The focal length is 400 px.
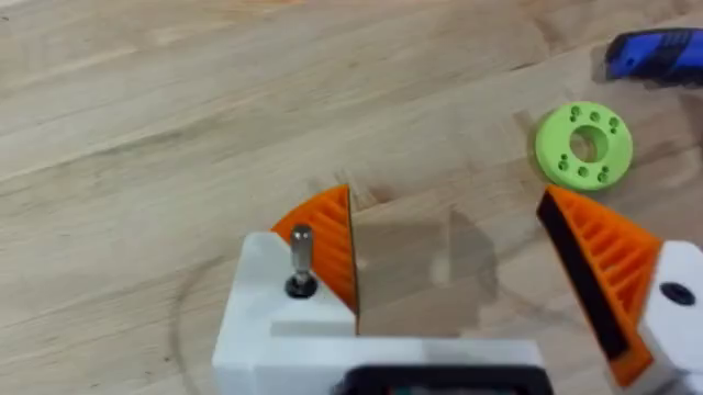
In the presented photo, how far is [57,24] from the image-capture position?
0.898ft
